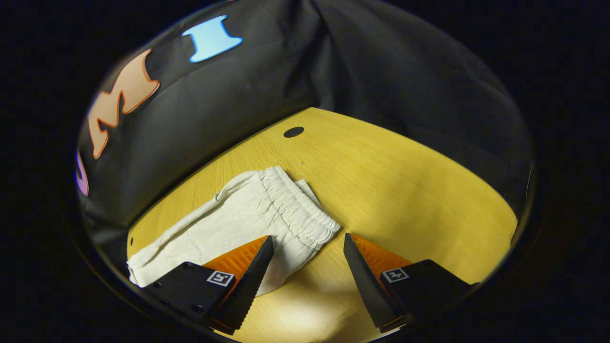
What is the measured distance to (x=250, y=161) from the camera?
1.096 ft

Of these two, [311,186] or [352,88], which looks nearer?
[311,186]

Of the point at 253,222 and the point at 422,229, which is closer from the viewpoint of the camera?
the point at 422,229

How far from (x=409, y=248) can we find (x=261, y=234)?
0.516 feet

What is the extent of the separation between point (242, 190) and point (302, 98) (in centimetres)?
43.9

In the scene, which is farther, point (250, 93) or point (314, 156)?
point (250, 93)

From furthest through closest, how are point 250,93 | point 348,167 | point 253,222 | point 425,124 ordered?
point 250,93 > point 425,124 > point 348,167 > point 253,222

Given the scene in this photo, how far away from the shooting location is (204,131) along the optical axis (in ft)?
1.237

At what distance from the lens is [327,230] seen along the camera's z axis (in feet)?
0.452

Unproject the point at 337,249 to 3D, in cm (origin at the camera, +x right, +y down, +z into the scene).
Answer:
(3.1, 8.2, 12.9)

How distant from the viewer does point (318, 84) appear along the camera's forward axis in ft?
1.545

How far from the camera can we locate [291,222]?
0.152m

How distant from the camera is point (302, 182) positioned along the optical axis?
203 millimetres

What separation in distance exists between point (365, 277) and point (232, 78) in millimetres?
537

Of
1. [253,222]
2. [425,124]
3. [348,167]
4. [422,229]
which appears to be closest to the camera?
[422,229]

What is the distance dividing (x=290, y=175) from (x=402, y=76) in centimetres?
40.2

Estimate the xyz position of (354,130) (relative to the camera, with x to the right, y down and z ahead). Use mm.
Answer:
(106, -111, 306)

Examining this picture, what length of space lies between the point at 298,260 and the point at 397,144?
0.825 feet

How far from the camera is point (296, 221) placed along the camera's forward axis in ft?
0.497

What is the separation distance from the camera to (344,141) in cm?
28.0

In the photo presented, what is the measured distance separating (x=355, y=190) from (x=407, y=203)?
0.227 feet

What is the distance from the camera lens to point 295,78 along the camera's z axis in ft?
1.371

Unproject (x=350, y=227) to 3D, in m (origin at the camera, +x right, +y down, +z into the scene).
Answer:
(0.046, 0.062, 0.146)
